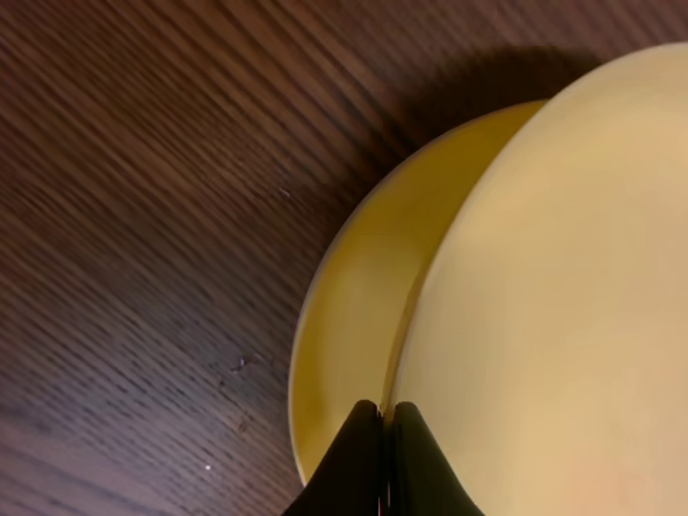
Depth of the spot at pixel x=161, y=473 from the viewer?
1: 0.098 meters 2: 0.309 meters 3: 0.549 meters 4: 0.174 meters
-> 4
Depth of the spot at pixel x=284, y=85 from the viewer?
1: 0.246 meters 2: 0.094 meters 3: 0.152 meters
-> 3
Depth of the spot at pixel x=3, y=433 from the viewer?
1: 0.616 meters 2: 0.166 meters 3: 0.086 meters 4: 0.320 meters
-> 2
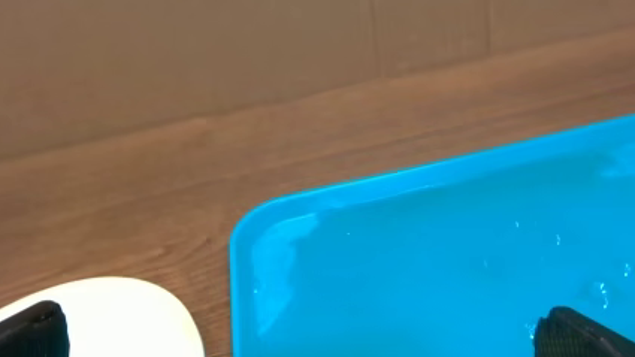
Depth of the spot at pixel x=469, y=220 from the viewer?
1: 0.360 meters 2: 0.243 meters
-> 1
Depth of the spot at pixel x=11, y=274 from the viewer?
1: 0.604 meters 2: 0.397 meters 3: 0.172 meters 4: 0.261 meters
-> 2
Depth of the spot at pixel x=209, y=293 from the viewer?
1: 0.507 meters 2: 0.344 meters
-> 2
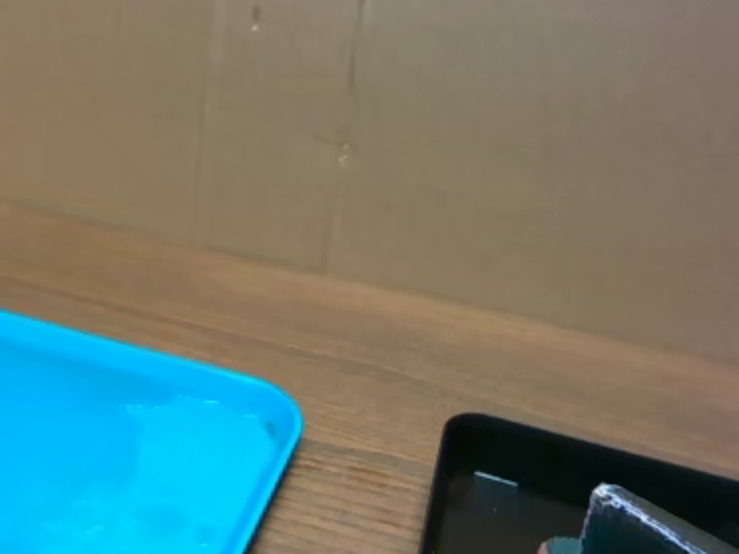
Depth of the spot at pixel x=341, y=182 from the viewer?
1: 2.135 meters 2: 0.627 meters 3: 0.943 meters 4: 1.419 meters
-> 2
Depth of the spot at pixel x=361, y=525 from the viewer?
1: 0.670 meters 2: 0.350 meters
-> 2
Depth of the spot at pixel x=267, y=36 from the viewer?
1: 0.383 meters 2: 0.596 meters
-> 2
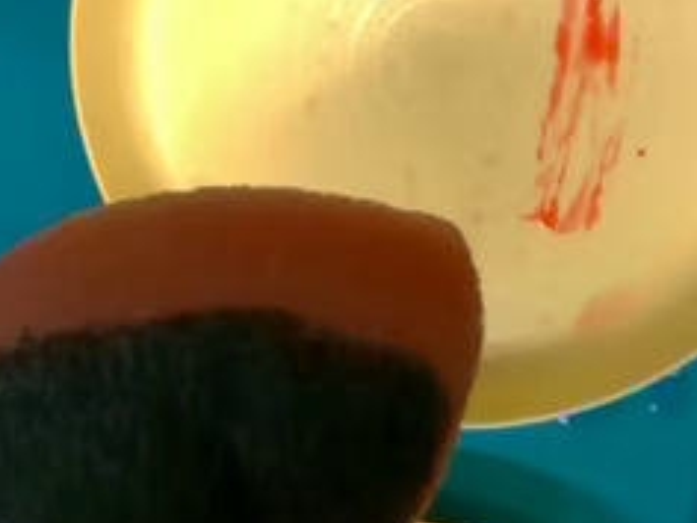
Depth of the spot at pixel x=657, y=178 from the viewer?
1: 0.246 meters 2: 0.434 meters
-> 1
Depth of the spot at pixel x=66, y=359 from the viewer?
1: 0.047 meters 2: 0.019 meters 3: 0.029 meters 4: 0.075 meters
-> 4
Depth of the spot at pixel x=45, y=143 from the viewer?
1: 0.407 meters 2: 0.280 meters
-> 2
